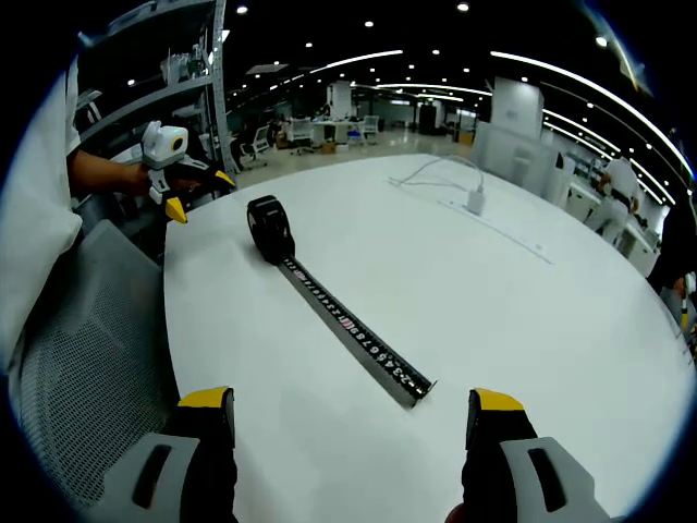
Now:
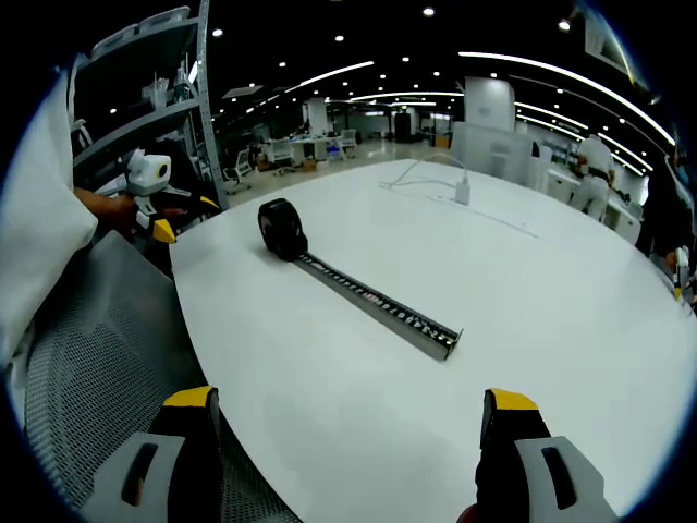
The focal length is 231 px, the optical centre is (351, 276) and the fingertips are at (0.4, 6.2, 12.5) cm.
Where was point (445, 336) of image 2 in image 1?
[416, 384]
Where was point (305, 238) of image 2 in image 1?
[292, 240]
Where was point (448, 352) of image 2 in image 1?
[415, 402]
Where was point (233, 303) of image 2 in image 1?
[212, 307]
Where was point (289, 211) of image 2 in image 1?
[276, 211]
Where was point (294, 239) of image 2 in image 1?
[280, 241]
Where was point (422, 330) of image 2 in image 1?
[392, 372]
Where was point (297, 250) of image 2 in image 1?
[283, 253]
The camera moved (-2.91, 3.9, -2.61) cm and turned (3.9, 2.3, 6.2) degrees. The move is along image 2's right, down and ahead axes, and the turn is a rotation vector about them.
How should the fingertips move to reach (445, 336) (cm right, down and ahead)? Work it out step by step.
Match in image 1: (416, 384)
Lens distortion: too large to triangulate
Depth by eye ≈ 19.4 cm
Right of the camera ≈ 8.6 cm
Down from the camera ≈ 5.5 cm
Offset = (right, down, depth) - fingertips = (8.6, 5.5, 19.4) - (0.4, 6.2, 12.5) = (8.2, -0.7, 6.9) cm
Would closing now pinch that exact spot? no
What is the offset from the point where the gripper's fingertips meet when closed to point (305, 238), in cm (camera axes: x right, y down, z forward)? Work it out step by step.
Match in image 1: (292, 240)
Lens distortion: small
Without the rotation = (292, 240) rotated by (-3.9, -2.3, -6.2) degrees = (280, 263)
Disparity in x = 280 - 305 = -25 px
Pixels from centre = 280 - 351 = -71 px
Depth = (focal length × move right - pixels from centre × move ahead) / disparity = (231 × (-2.91) - (-71) × (-2.61)) / (-25) = (-672.21 - 185.31) / (-25) = -857.52 / (-25) = 34.3 cm
Right of the camera ≈ -6.9 cm
Down from the camera ≈ -5.8 cm
Offset = (right, down, depth) - fingertips = (-6.9, -5.8, 34.3) - (0.4, 6.2, 12.5) = (-7.3, -12.0, 21.8) cm
Would closing now pinch that exact spot? no
